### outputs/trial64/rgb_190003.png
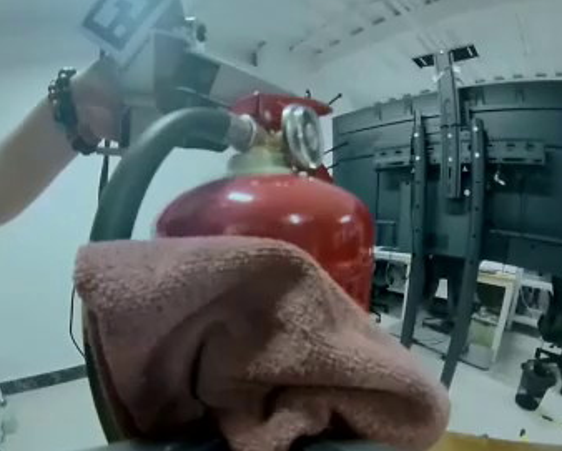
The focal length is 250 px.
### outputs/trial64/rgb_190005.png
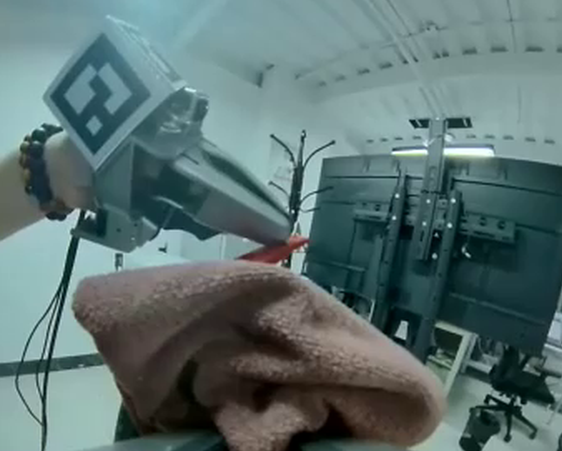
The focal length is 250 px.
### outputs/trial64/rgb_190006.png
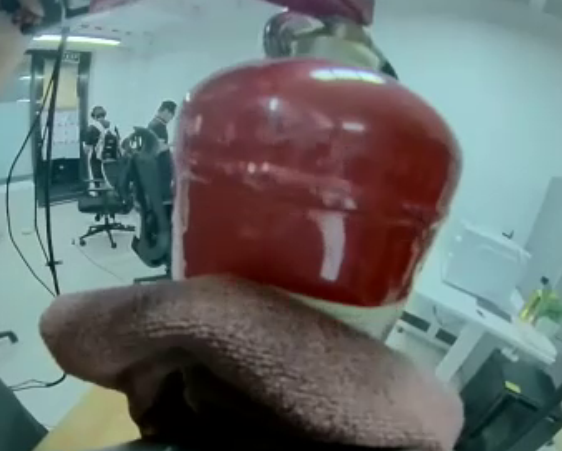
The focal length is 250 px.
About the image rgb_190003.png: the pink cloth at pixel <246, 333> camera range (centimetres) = 8.1
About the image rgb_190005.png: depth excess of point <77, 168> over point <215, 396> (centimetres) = 7.9
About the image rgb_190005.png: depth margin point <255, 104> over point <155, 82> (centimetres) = 247.9
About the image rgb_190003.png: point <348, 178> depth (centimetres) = 134.6
